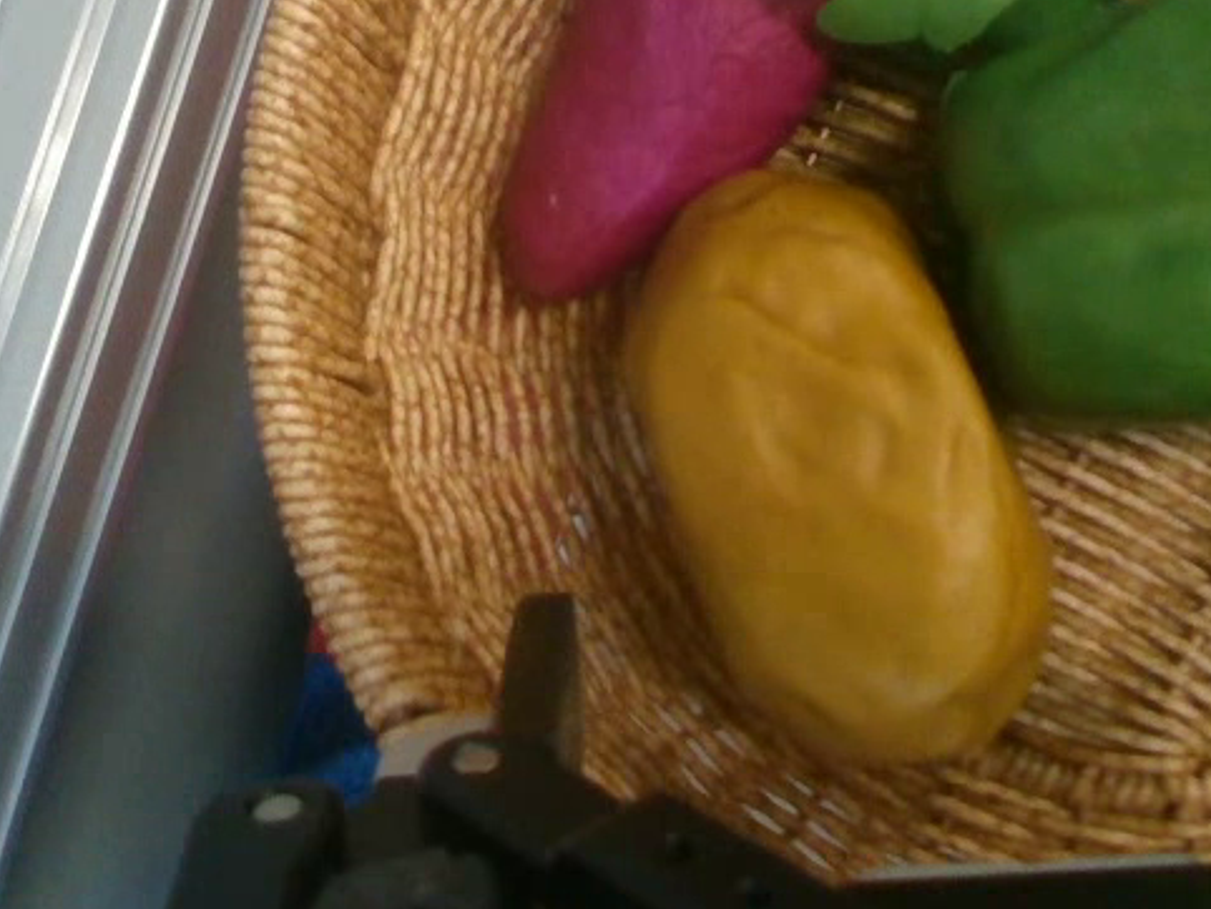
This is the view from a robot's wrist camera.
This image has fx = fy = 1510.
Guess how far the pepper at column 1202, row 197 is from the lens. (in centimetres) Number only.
19.9
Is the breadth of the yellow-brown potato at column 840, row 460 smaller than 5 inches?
yes
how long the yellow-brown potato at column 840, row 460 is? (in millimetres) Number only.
90
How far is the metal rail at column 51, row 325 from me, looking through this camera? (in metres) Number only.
0.370
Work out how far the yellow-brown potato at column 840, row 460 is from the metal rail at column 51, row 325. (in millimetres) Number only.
236
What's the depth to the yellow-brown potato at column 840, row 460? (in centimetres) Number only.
20.6
